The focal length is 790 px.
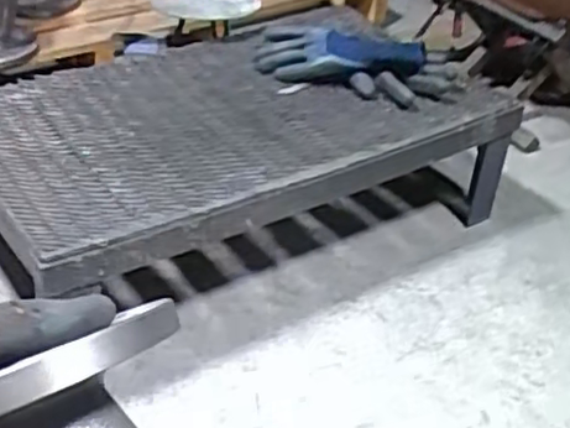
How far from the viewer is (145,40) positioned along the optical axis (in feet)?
4.27

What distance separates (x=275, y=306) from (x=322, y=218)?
0.23 m

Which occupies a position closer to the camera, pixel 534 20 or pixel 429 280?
pixel 429 280

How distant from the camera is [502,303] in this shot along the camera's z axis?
42.26 inches

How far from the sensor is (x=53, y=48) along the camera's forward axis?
140.6 centimetres

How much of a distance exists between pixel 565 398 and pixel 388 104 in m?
0.43

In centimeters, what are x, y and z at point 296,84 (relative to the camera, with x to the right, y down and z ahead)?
(1.6, -18.4, 113.6)

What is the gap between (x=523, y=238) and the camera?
3.964ft

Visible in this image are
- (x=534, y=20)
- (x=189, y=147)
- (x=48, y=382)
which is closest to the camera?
(x=48, y=382)

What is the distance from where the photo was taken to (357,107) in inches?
42.53

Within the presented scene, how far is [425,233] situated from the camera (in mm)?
1198

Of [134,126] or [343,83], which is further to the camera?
[343,83]

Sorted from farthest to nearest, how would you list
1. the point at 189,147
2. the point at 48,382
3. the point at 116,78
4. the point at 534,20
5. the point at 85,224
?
the point at 534,20 → the point at 116,78 → the point at 189,147 → the point at 85,224 → the point at 48,382

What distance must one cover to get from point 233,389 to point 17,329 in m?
0.64

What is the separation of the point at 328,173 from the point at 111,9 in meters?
0.79

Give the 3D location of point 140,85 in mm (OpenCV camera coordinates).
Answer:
(-193, -171, 1055)

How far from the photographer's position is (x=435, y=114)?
1.08 metres

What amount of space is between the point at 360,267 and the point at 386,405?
239mm

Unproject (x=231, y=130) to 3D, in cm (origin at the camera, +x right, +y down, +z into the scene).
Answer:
(-6.7, -10.6, 100.4)

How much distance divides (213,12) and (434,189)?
0.45 metres

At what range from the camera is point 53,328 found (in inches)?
11.61

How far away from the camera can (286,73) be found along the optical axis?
1.14m
